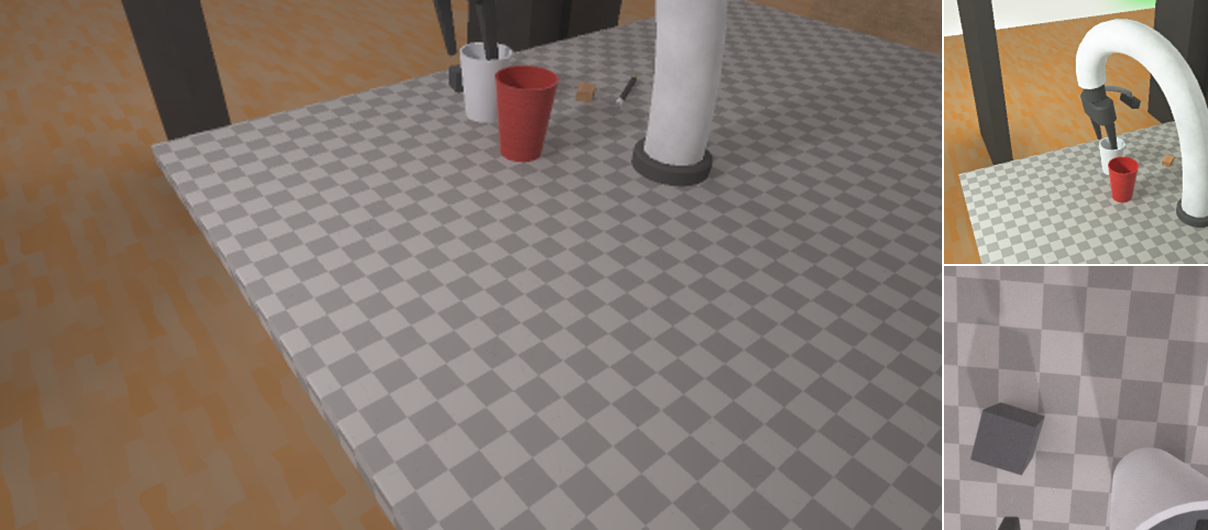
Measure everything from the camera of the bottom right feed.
the cube located at (1006, 437) lateral offset from jaws: Left by 5.2 cm
the cube located at (1006, 437) depth value: 13.7 cm
